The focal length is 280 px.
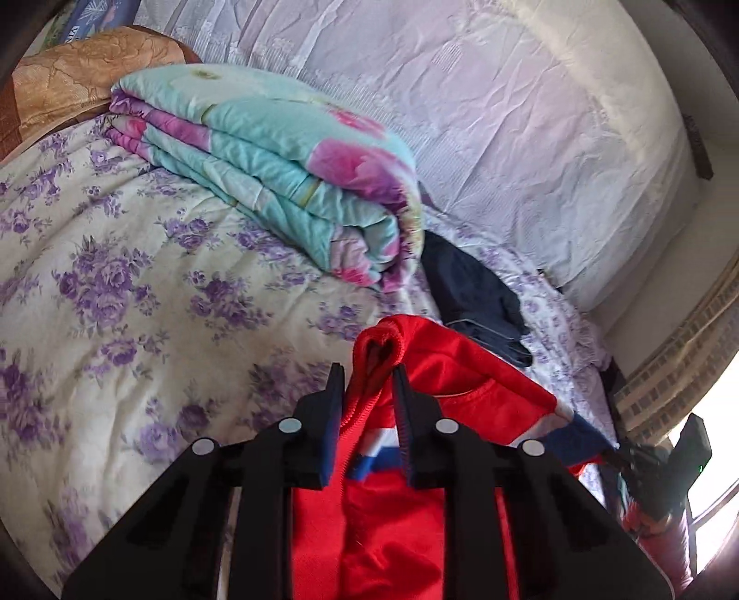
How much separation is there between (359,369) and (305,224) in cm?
18.0

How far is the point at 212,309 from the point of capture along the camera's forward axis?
170mm

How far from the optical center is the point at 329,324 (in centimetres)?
23.4

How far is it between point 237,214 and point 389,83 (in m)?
0.48

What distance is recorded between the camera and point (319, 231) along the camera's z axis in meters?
0.26

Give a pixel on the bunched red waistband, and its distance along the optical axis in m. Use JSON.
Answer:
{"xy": [380, 351], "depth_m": 0.128}

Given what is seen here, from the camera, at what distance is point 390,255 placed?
285mm

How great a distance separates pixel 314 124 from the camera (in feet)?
0.82

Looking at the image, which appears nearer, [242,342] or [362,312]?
[242,342]

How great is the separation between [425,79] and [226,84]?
43.9 cm

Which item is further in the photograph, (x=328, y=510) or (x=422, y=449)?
(x=328, y=510)

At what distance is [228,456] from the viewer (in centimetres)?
6.8

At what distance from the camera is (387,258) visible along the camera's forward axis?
289 millimetres

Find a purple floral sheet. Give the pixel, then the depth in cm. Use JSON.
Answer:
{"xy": [138, 277], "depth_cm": 14.2}

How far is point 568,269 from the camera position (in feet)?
2.26

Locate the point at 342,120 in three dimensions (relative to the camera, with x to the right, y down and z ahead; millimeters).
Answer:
(-35, -265, 351)

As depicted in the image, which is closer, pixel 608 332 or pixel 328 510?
pixel 328 510

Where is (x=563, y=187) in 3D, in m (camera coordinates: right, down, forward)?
(0.518, -0.306, 0.570)

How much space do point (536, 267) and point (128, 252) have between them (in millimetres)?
853
